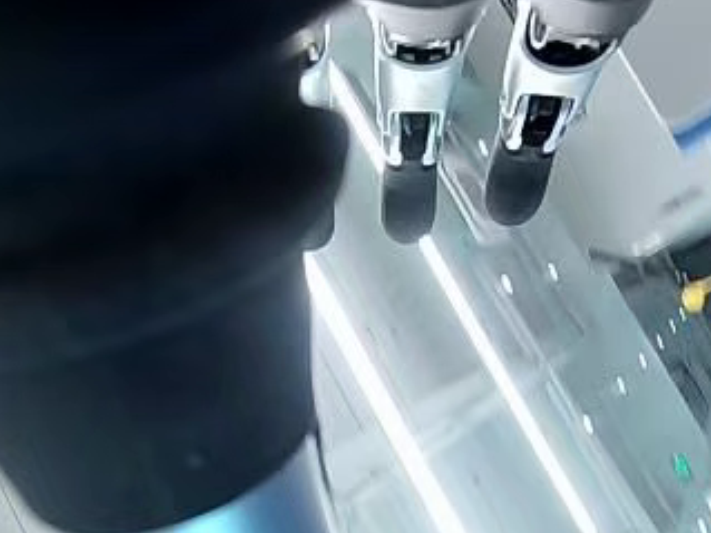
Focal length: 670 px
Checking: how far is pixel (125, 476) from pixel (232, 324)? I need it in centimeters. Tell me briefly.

Measured point to point, pixel (125, 476) and pixel (232, 324) are 2.2 cm apart.

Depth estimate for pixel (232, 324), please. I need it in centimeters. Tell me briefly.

The z-distance from the camera to pixel (232, 324) is 7.2 cm.

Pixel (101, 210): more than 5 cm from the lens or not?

yes

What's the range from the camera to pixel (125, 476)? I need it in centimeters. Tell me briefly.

Pixel (125, 476) sits 7.4 cm from the camera.

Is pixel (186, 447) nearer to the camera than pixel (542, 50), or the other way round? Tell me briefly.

Comparing pixel (542, 50) with pixel (186, 447), the nearer to the camera is pixel (186, 447).

